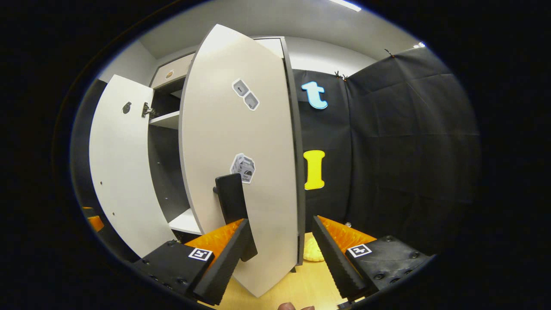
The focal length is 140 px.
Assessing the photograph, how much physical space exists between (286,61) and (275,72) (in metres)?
0.093

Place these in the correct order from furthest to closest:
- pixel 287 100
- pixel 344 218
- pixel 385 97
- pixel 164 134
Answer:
pixel 344 218 → pixel 385 97 → pixel 164 134 → pixel 287 100

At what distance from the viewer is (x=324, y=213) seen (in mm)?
1064

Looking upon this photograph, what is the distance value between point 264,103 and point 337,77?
1.199 meters

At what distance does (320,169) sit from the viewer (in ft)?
3.373

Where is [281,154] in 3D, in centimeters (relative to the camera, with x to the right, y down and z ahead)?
(1.2, -0.9, 31.9)

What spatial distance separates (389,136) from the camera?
2.177 feet

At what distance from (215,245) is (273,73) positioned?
0.393m

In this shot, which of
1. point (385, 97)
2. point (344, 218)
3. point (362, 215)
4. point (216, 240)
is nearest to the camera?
point (216, 240)

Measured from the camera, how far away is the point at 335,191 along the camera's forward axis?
1064mm

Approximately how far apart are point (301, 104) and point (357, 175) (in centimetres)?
79.6

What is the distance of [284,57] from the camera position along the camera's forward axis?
1.070 feet

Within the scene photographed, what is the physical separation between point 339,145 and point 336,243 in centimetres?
107.9

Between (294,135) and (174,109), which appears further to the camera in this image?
(174,109)

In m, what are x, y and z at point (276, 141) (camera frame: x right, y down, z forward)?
(0.000, -0.043, 0.304)

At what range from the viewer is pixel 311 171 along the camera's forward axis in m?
1.017

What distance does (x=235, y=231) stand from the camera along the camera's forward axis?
0.361 feet

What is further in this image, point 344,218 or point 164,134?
point 344,218

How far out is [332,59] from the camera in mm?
1008

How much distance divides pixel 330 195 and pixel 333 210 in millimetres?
178

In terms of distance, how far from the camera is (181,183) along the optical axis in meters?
0.531

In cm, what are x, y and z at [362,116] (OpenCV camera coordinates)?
(67.8, -37.7, 88.7)

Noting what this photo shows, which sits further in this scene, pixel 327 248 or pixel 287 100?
pixel 287 100
